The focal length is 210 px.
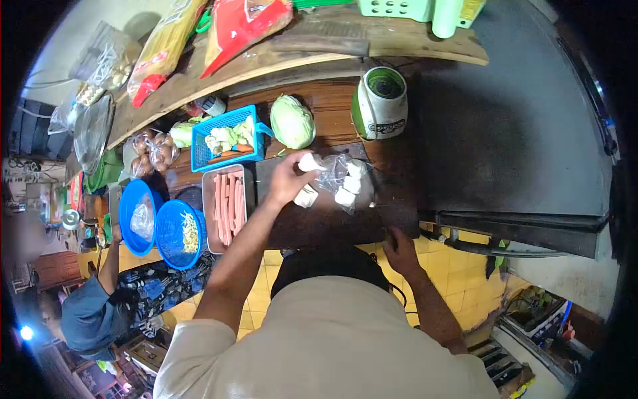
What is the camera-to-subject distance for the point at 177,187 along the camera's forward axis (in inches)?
28.11

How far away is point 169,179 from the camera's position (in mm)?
707

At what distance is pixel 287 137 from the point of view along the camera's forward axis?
1.882ft

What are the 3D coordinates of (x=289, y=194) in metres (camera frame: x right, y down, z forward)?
(-0.051, -0.035, 0.433)

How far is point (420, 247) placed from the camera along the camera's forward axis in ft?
4.560

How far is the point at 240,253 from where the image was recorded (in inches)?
14.98

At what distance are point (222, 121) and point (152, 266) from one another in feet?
2.870

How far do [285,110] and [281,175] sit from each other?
24.3cm

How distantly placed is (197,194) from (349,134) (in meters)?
0.587

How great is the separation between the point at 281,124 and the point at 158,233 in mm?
579

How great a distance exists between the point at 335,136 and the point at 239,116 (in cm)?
32.7

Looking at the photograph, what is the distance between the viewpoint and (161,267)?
0.867 m

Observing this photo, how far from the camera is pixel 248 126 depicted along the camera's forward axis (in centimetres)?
57.8

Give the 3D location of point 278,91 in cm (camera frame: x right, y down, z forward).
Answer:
(-12.7, -43.9, 65.2)

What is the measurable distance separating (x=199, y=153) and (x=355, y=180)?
1.728 feet

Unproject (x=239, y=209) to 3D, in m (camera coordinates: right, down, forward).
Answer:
(-0.229, -0.003, 0.607)

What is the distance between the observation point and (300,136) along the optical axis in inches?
22.43

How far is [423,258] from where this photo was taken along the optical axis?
140.6 cm
